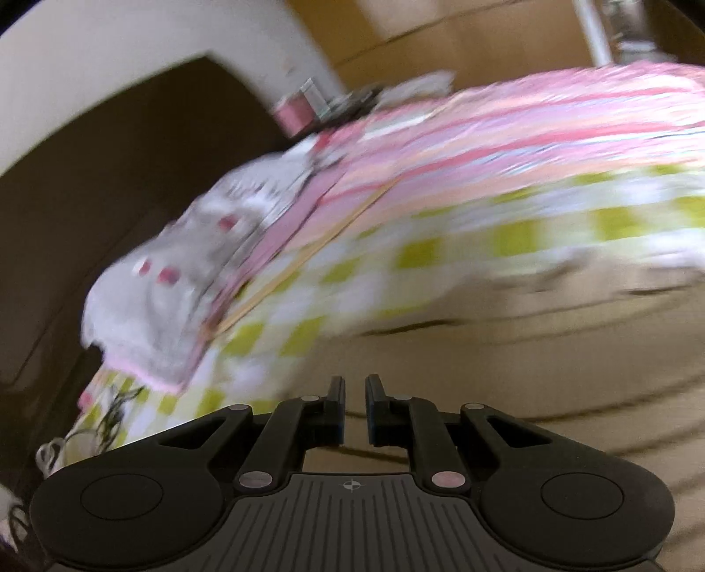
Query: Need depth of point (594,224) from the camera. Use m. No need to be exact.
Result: I'd say 0.26 meters.
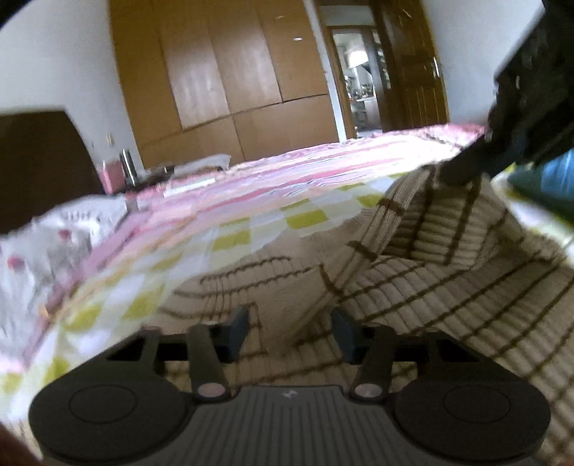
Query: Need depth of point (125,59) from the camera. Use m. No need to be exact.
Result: I'd say 1.53 meters.
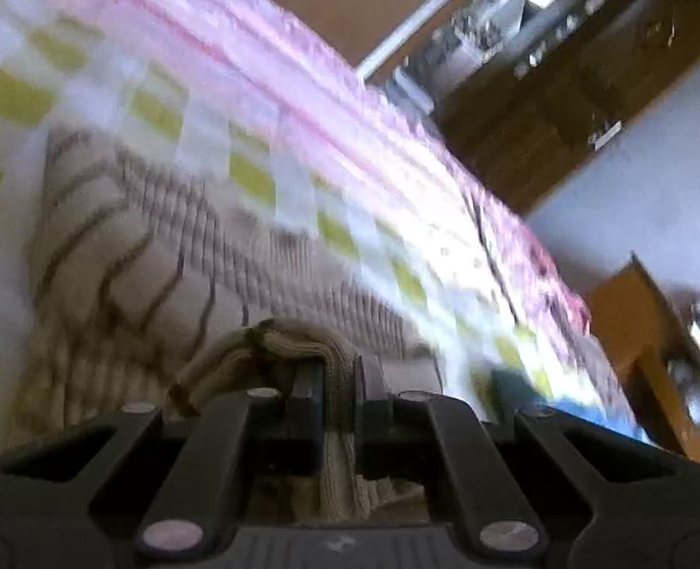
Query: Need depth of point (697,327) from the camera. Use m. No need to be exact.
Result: I'd say 1.72 meters.
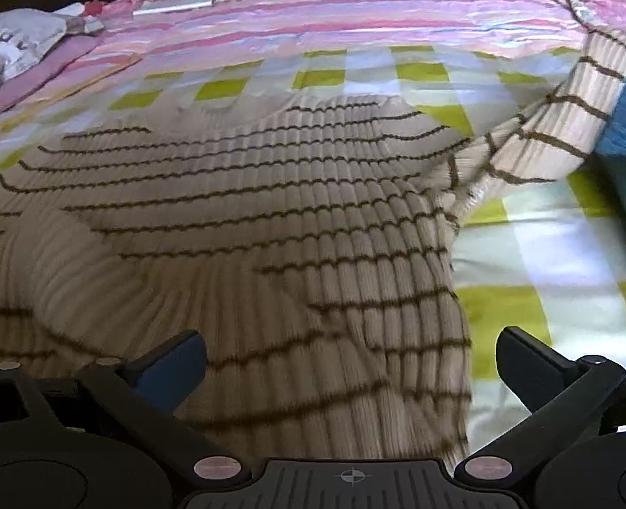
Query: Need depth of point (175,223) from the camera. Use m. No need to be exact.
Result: I'd say 0.31 meters.
